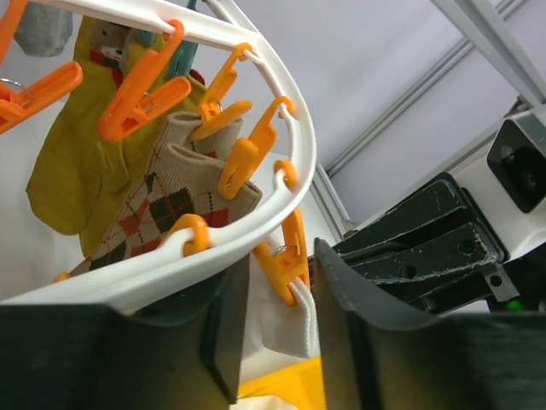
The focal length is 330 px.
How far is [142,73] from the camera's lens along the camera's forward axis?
0.548 feet

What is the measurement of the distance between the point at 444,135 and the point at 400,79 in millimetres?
188

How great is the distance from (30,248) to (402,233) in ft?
1.454

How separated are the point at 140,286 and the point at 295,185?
3.21 inches

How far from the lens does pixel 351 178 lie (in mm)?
1080

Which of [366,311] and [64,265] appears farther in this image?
[64,265]

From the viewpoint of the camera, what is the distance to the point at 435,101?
2.924 feet

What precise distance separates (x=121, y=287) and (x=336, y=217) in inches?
32.92

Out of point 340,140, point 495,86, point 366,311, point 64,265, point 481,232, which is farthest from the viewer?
point 340,140

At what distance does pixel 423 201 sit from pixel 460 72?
2.744 ft

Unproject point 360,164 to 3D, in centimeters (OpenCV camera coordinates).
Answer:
(26.4, -13.1, 105.7)

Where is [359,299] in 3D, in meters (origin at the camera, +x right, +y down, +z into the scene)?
(0.020, 0.023, 0.082)

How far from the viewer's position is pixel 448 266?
0.577ft

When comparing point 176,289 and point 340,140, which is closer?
point 176,289

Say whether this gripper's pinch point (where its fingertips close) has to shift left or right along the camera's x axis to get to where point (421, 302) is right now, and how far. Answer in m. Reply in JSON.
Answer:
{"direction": "right", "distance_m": 0.086}

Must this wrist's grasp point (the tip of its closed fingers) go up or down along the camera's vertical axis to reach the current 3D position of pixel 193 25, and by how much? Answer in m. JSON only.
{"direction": "up", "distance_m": 0.109}

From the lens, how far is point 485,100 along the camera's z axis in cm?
79.3

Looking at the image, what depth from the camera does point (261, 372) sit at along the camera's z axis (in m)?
0.510

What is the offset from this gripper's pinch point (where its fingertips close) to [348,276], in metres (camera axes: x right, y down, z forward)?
(0.020, 0.002, -0.049)

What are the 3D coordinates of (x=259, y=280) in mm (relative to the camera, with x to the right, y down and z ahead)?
(-9, 38, 169)

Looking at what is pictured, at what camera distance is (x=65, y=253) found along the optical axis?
435mm

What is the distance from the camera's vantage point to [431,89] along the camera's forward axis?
0.906 metres

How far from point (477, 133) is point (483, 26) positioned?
0.538 meters

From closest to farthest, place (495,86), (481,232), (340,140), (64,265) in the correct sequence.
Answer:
(481,232), (64,265), (495,86), (340,140)

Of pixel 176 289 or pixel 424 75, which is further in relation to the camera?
pixel 424 75

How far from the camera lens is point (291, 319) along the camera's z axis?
16.6cm

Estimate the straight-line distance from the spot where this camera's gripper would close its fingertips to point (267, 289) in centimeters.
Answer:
3.1
